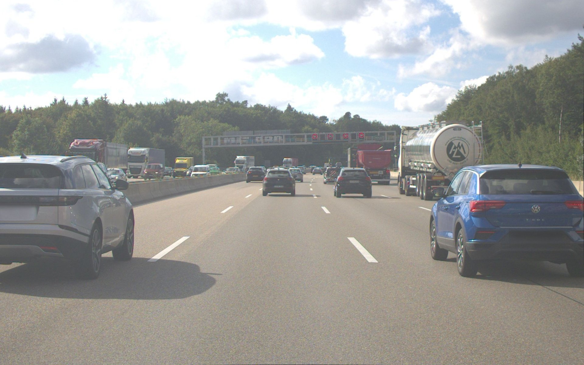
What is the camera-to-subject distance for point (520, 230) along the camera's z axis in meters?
12.3

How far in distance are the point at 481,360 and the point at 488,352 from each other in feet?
1.12

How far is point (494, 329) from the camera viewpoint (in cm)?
987

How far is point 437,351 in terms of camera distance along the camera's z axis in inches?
339

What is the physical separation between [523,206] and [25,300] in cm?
593

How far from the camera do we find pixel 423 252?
732 inches

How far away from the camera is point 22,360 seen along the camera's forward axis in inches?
323

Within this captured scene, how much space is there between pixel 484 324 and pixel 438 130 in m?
45.0

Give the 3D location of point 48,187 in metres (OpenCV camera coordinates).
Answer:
(-2.70, 0.10, 11.64)

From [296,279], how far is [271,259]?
10.3 ft

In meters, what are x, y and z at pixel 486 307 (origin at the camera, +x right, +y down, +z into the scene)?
(2.14, 1.40, 11.35)

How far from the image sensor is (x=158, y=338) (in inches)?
363

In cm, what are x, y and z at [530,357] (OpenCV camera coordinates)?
(193, 143, 839)

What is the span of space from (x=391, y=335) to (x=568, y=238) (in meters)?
3.78

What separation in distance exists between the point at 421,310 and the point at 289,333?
202 centimetres

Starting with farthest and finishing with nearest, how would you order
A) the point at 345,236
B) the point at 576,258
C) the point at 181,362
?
the point at 345,236 → the point at 576,258 → the point at 181,362

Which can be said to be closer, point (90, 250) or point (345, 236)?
point (90, 250)

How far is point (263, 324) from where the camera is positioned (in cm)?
1015

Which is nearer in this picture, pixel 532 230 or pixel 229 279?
pixel 532 230

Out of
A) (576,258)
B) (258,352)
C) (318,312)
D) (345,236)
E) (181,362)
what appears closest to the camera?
(181,362)

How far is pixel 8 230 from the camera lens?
1141cm

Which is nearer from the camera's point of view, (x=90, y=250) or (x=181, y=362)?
(x=181, y=362)

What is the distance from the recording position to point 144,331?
381 inches
